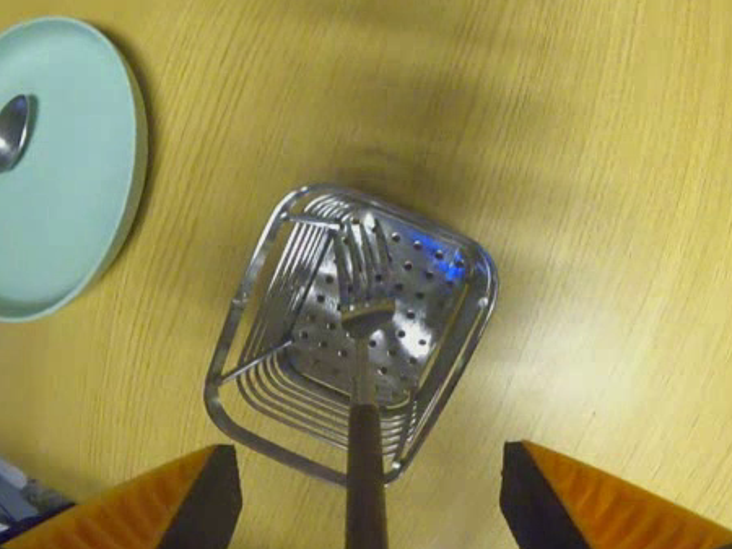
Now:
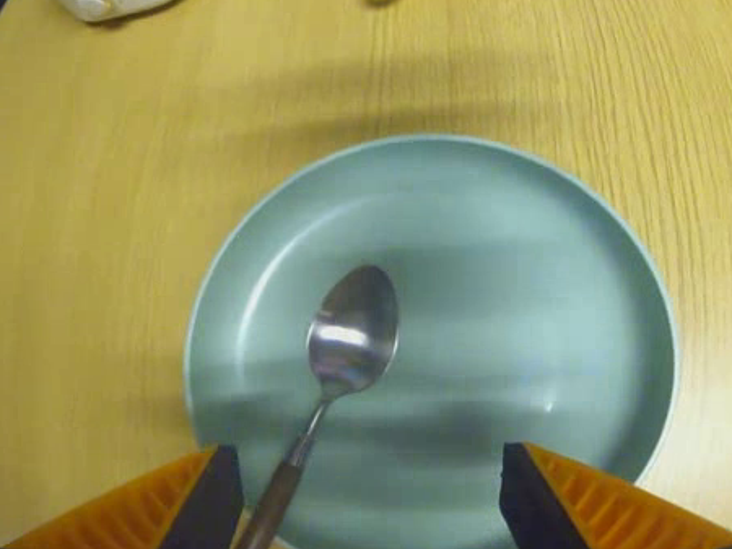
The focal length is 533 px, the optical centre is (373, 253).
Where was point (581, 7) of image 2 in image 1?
out of view
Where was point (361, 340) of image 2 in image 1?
[3, 147]
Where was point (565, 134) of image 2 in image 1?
[172, 27]
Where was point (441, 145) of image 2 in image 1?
[75, 29]
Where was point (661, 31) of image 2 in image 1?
out of view
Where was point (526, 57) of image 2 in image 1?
out of view
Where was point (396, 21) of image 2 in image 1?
out of view
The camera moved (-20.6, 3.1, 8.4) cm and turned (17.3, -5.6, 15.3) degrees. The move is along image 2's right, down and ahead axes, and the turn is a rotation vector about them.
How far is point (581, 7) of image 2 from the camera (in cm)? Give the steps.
In image 1: out of view, so can't triangulate
Estimated depth ≈ 24.9 cm
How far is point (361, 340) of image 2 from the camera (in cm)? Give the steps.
In image 1: (3, 147)
Lens distortion: too large to triangulate
Estimated depth ≈ 21.7 cm
